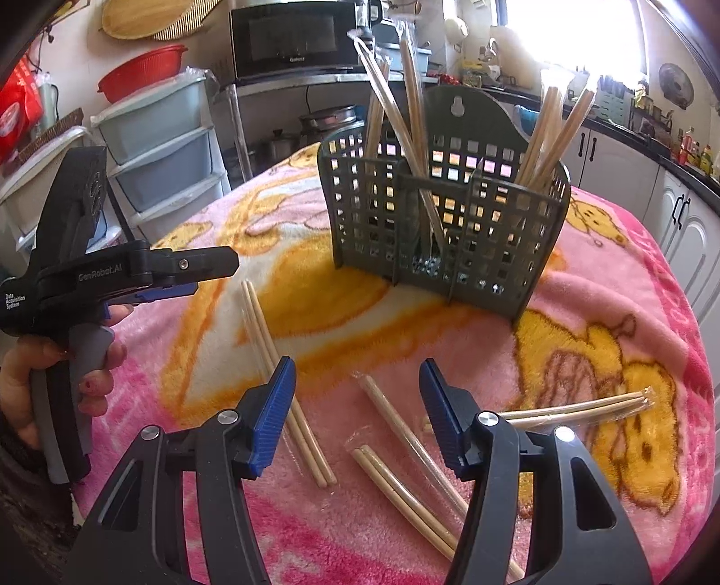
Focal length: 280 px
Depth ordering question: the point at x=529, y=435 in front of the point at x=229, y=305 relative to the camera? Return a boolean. true
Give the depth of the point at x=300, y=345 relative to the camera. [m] 0.196 metres
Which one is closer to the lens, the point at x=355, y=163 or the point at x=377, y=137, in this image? the point at x=355, y=163
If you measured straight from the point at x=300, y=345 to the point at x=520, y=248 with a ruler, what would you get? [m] 0.167 metres
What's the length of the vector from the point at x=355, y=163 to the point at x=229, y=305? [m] 0.163 metres
